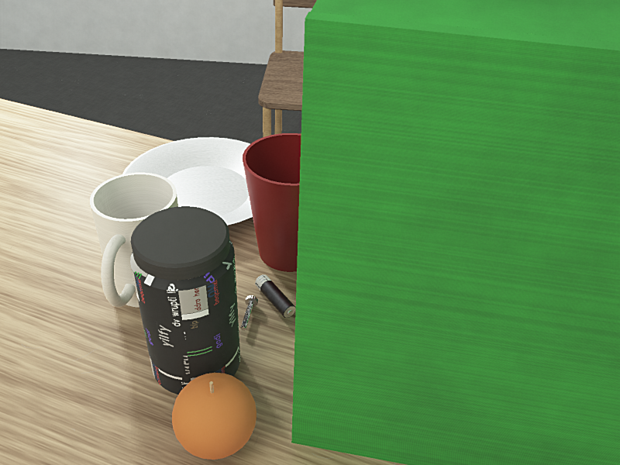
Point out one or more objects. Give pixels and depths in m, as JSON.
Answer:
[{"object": "battery", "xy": [275, 296], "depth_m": 0.553}, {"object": "jar", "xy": [187, 294], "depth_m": 0.404}, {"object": "bolt", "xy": [250, 304], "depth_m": 0.551}]

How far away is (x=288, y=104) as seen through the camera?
187.5 cm

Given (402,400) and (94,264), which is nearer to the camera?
(402,400)

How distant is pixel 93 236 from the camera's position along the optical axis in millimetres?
630

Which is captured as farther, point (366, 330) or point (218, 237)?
point (218, 237)

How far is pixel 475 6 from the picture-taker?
0.893ft

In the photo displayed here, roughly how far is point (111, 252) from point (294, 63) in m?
1.735

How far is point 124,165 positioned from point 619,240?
0.596 meters

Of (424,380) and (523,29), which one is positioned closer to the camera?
(523,29)

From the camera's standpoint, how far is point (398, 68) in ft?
0.841

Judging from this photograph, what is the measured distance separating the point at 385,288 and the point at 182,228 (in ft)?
0.528

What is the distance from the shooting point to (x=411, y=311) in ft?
1.128

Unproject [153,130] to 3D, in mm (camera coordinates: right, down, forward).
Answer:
(-686, -448, 2617)

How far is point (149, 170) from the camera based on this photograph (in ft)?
2.326

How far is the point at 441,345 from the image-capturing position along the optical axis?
0.356m

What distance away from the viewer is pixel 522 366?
35.5 cm

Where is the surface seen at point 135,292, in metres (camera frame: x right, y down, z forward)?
(-0.159, 0.055, 0.542)

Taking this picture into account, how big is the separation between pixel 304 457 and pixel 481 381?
15.2 cm
